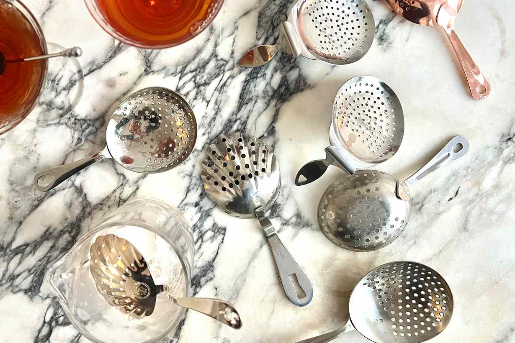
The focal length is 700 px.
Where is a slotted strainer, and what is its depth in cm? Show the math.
Location: (251, 198)
Endpoints: (220, 135), (306, 304)
Size in pixels = √((306 - 220)² + (304 - 135)²) = 190 px
True size ≈ 16.1 cm
Depth = focal length × true size / size in pixels = 700 × 16.1 / 190 = 59.3 cm
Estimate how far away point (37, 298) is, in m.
0.59
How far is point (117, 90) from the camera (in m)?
0.59
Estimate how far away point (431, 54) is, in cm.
60.6
